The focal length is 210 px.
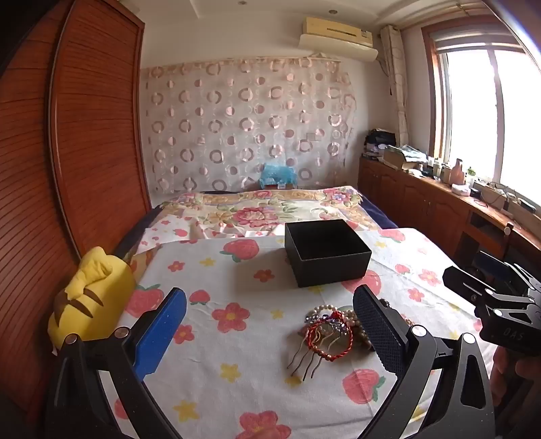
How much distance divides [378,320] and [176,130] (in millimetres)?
2272

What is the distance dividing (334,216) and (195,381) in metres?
1.172

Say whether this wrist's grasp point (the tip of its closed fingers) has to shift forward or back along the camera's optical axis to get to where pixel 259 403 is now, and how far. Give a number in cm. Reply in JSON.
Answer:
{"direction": "forward", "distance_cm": 3.4}

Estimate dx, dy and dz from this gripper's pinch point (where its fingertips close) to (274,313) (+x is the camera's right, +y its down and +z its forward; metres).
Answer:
(0.006, 0.086, 0.152)

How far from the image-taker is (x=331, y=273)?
322 millimetres

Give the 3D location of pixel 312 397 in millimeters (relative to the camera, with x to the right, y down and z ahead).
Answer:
(47, 183, 168)

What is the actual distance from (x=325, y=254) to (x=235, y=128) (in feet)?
6.226

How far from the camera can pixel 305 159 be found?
83.53 inches

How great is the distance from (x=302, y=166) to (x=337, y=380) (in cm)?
216.1

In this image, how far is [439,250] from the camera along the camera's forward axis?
39.5cm

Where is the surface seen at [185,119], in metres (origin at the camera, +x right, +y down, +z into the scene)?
(-0.863, -1.119, 1.772)

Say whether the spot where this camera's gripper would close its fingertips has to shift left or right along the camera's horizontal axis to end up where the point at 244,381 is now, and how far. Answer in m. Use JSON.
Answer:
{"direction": "left", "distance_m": 0.029}

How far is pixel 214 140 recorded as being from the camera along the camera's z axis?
1.921 meters

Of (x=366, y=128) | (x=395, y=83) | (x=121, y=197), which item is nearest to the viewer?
(x=121, y=197)

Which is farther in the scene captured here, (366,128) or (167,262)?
(366,128)

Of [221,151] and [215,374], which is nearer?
[215,374]

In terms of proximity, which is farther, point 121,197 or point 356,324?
point 121,197

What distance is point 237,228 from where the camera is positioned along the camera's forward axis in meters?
1.052

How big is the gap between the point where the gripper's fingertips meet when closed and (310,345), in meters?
0.141

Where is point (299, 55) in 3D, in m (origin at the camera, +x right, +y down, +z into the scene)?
(0.303, -1.808, 1.588)

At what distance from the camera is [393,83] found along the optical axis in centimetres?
150.1

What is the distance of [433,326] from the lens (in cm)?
22.2

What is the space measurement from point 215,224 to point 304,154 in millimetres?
1423

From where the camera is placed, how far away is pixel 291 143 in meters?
2.048

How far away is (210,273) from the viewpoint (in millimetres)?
362

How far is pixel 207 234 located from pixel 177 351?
0.793 m

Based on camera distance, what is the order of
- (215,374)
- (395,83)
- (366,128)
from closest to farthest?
(215,374) < (395,83) < (366,128)
